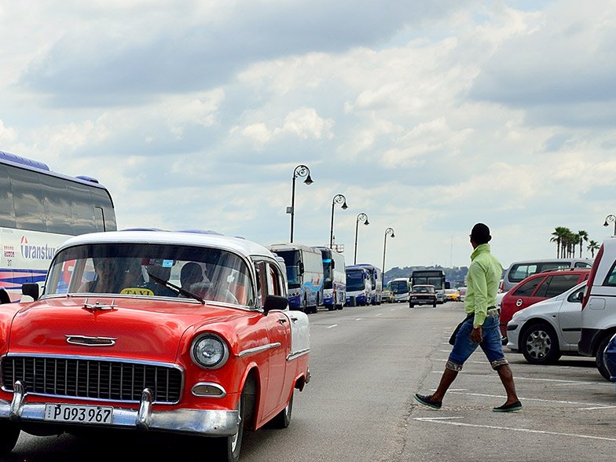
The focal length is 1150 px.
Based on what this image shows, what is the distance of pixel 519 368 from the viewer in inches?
759

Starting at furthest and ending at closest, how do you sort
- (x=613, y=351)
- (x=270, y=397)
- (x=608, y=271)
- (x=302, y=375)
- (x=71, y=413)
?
1. (x=608, y=271)
2. (x=613, y=351)
3. (x=302, y=375)
4. (x=270, y=397)
5. (x=71, y=413)

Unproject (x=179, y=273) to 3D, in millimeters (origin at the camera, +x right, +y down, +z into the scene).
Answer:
(-981, 322, 8773)

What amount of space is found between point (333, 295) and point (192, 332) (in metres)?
58.6

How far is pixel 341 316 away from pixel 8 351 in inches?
1710

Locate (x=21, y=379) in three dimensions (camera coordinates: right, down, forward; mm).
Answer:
(-1918, 993, 7653)

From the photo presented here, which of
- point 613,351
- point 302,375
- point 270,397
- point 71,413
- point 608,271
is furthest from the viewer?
point 608,271

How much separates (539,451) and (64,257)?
13.7ft

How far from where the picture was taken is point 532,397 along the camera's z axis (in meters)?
14.4

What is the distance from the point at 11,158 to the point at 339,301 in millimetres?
47122

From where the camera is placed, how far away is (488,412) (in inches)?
489

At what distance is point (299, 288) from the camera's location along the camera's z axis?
51839 mm

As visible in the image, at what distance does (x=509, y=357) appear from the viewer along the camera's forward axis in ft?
74.6

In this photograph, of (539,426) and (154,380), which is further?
(539,426)

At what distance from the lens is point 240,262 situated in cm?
911

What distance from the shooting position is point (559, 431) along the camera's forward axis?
10.9m

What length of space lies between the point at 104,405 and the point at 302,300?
45.6m

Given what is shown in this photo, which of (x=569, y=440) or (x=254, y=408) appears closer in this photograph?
(x=254, y=408)

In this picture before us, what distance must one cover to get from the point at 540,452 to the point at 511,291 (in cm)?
1540

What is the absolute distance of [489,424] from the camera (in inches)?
446

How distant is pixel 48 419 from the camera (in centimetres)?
746

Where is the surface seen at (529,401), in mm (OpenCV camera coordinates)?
(2616, 2016, 13778)

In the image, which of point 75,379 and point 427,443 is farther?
point 427,443
